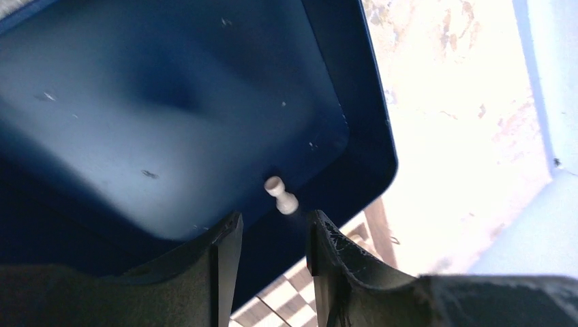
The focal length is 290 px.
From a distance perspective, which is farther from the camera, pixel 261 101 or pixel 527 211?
pixel 527 211

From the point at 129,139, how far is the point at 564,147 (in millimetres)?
663

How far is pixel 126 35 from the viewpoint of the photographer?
5.50 inches

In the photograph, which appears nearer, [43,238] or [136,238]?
[43,238]

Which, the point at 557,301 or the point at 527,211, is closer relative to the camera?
the point at 557,301

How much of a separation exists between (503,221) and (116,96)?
0.682 m

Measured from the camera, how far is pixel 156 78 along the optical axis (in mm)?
155

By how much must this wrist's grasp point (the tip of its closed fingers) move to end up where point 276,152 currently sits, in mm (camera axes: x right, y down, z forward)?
(-5, -35, 69)

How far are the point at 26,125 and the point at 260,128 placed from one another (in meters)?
0.122

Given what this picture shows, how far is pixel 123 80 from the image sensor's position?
14.8cm

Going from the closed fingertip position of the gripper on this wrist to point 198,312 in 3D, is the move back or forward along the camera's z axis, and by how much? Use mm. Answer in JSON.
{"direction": "back", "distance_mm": 74}

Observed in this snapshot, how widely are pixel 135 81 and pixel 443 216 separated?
16.65 inches

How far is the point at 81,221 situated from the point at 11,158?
4.9cm

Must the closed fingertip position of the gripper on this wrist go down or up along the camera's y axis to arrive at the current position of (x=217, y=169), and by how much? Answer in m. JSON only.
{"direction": "up", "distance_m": 0.023}

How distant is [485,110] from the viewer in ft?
1.103

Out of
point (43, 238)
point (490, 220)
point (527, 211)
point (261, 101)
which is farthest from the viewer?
point (527, 211)

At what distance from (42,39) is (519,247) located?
0.811 metres

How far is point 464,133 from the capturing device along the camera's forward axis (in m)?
0.339

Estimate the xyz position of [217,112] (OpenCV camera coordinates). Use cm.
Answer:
(-4.7, -3.4, 18.1)

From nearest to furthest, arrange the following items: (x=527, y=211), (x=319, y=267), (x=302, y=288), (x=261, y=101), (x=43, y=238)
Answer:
(x=319, y=267)
(x=43, y=238)
(x=261, y=101)
(x=302, y=288)
(x=527, y=211)

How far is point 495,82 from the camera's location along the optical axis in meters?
0.319

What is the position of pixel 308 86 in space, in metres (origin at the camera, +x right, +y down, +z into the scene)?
(0.010, -0.055, 0.203)

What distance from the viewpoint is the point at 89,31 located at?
13.2cm

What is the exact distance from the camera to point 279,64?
185 mm

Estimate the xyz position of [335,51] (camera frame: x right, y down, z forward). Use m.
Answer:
(0.026, -0.070, 0.177)

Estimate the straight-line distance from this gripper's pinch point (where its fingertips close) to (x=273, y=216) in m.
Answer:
0.091

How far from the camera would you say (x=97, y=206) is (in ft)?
0.568
